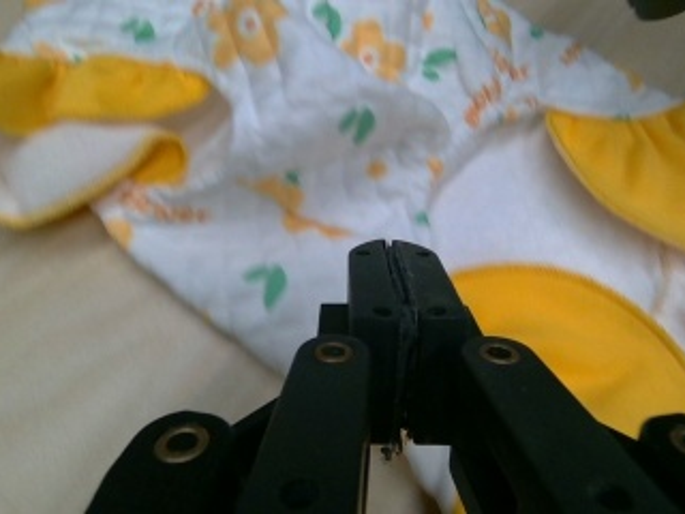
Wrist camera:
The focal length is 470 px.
distance from the spot at pixel (347, 345) to the spot at pixel (287, 320) in centimeters? Reply in plain English.
A straight line from the spot at pixel (347, 345) to the spot at pixel (287, 320) would be 6.7 cm long.

How far off is the spot at pixel (424, 101) from the spot at pixel (529, 313) in centimeters? Reply in plain English.
From the spot at pixel (529, 313) to the spot at pixel (424, 101) it is 8.1 cm.

Quick one: depth of the spot at pixel (382, 206) in centimeters? Reply in plain English.
The range from the camera to the spot at pixel (382, 206) is 16.7 cm.

